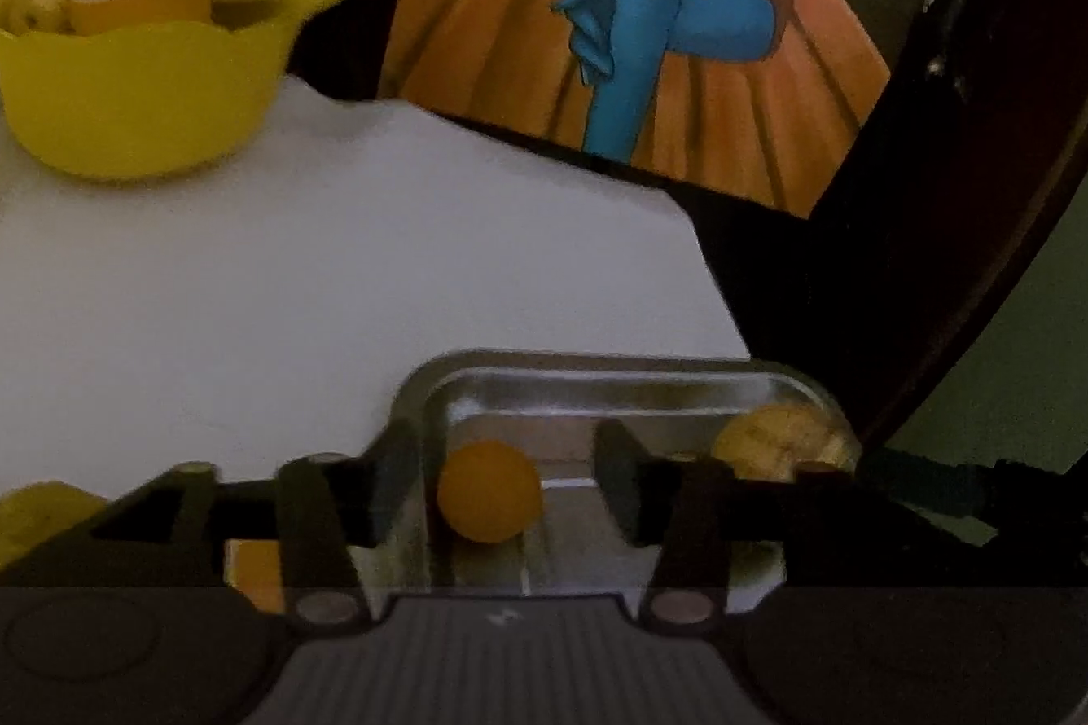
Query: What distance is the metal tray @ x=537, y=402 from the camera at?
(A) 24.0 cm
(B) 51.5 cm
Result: (A)
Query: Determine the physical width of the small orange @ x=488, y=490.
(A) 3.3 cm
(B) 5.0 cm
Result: (A)
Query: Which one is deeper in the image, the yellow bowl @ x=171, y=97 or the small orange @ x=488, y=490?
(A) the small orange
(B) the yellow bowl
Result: (B)
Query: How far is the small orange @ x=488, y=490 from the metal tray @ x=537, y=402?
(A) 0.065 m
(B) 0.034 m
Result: (A)
